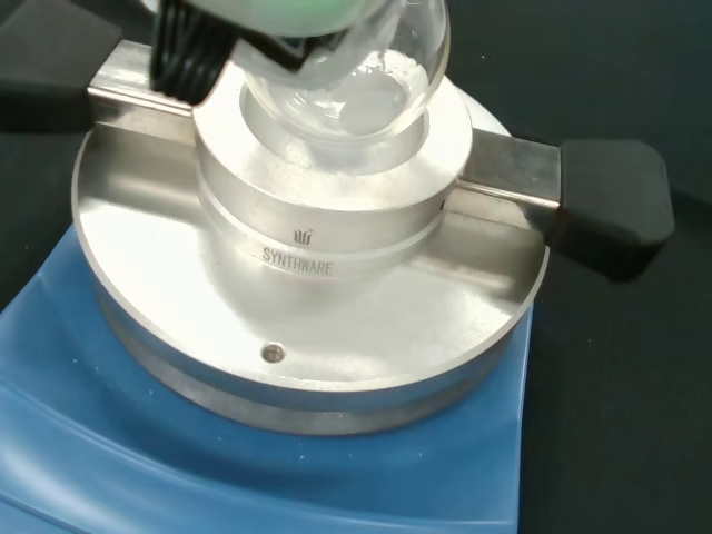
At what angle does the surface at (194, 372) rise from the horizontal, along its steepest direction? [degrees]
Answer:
About 82°.
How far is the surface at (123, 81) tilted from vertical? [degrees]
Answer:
About 88°.
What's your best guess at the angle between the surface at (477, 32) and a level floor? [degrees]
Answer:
About 0°.
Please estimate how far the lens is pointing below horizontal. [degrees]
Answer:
About 52°.
